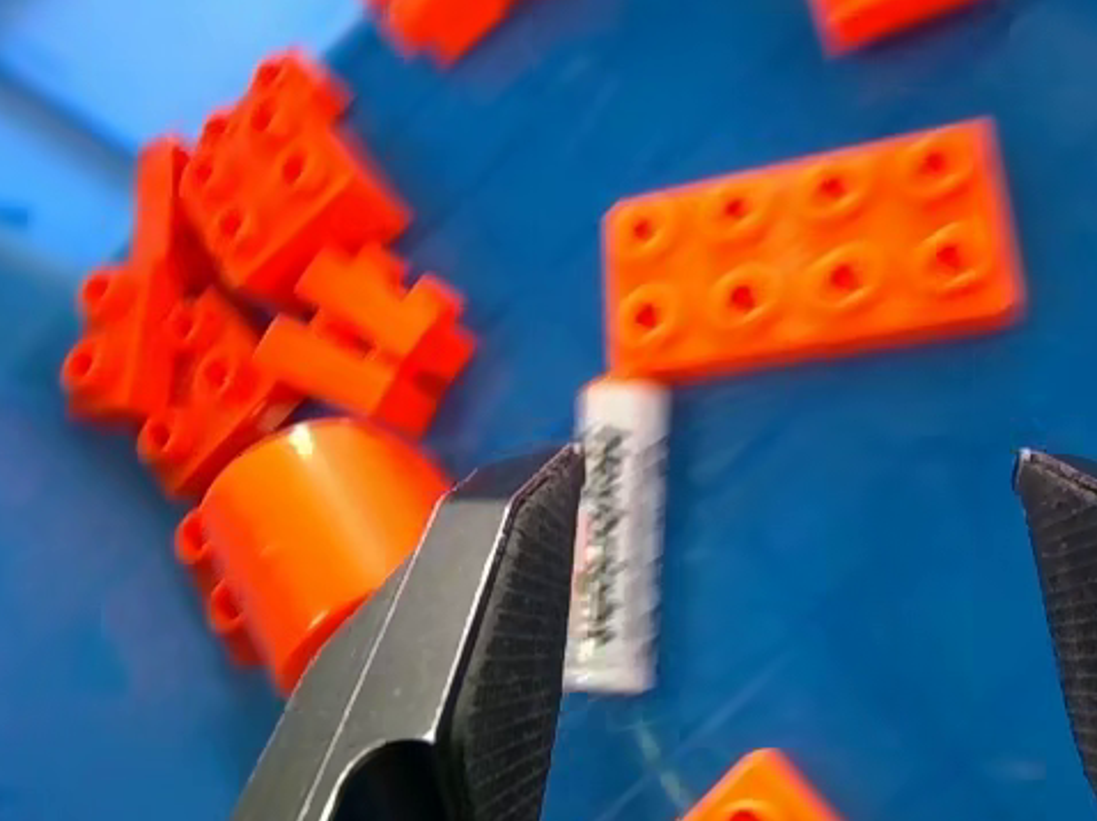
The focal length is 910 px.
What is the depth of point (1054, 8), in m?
0.141
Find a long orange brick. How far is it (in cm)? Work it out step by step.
Location: (815, 276)
Edges: (784, 164), (822, 357)
Apparent size = √((822 − 784)² + (357 − 164)²) = 197 px
True size ≈ 3.1 cm
Depth = focal length × true size / apparent size = 910 × 3.1 / 197 = 14.3 cm
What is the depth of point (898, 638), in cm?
12.4
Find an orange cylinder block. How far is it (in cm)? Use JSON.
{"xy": [308, 540], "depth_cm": 12.9}
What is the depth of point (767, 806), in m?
0.114
